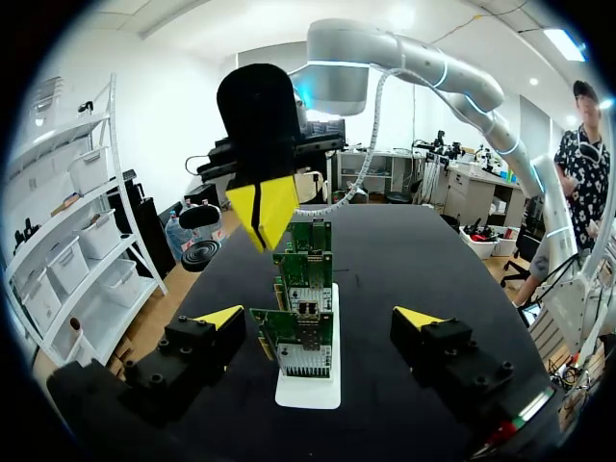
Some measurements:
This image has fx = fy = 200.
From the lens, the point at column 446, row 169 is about 176.3 cm away.
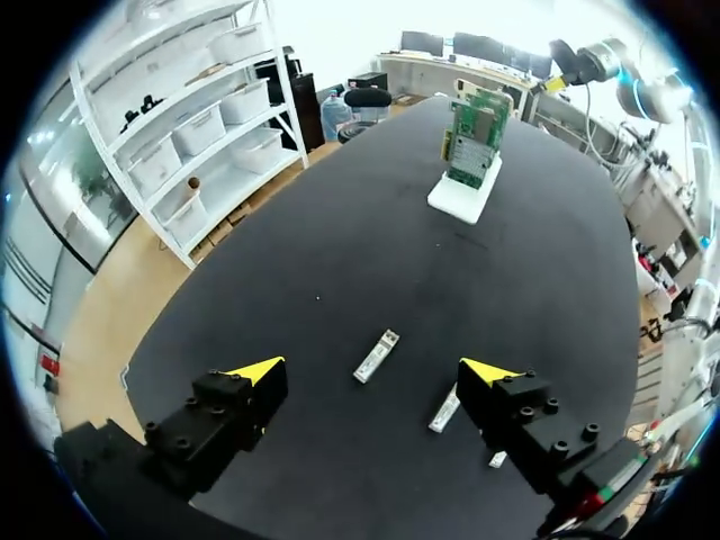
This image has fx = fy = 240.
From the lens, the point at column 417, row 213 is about 32.4 cm away.
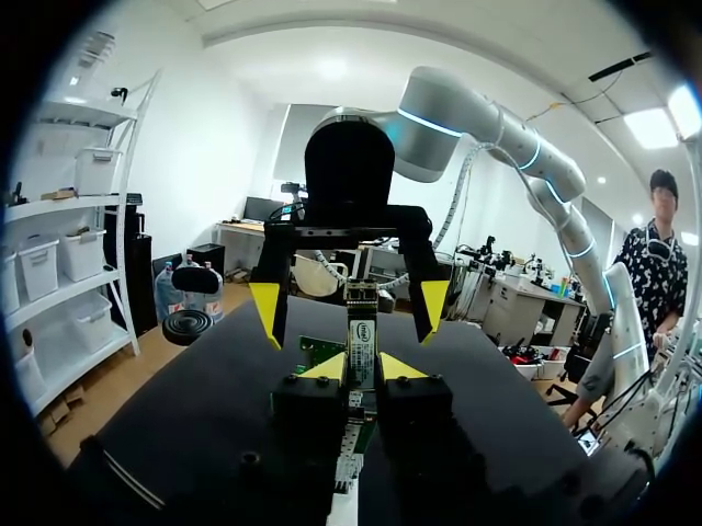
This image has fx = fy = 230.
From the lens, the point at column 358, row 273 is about 255.1 cm away.
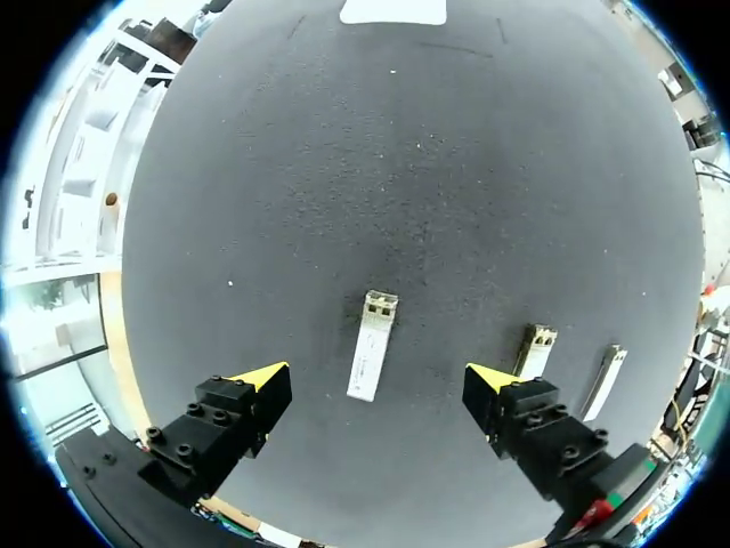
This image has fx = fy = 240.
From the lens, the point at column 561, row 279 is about 10.2 cm away.
